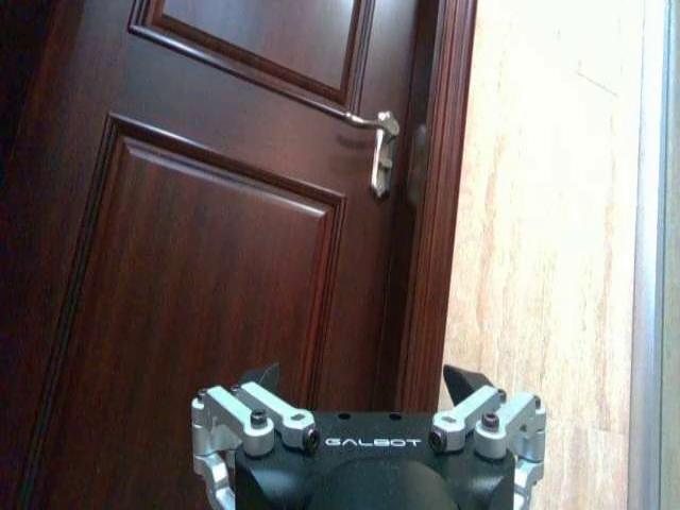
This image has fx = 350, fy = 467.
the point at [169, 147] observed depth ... 62.2 cm.
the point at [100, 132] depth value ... 59.5 cm.
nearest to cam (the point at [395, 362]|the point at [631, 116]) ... The point at [395, 362].
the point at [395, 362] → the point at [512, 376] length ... 23.7 cm.
